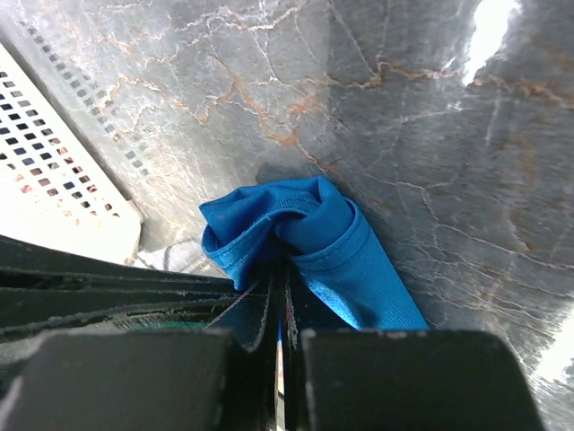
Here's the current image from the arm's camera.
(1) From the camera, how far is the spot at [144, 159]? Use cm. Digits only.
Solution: 22.7
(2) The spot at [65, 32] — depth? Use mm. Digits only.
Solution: 197
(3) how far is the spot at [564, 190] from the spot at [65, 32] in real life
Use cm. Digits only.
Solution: 24.2
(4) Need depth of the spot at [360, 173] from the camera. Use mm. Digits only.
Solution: 98
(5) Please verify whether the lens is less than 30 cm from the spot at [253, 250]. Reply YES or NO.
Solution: YES
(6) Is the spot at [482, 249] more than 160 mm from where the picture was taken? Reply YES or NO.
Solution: NO
